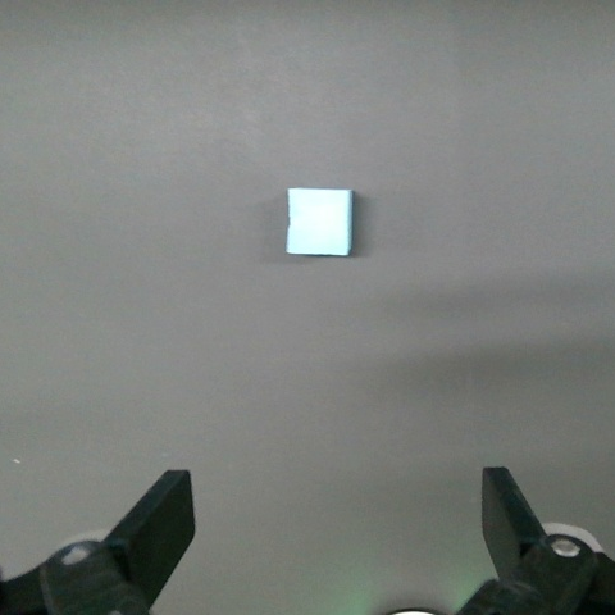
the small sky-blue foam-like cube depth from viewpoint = 20in.
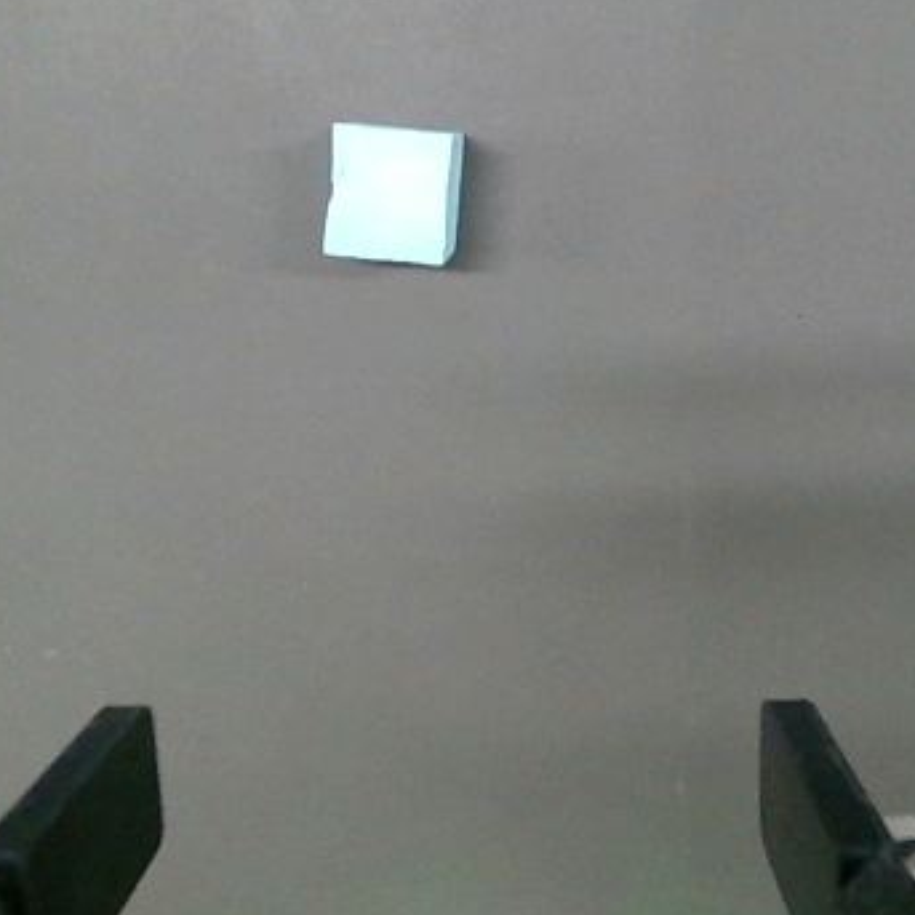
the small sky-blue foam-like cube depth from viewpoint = 20in.
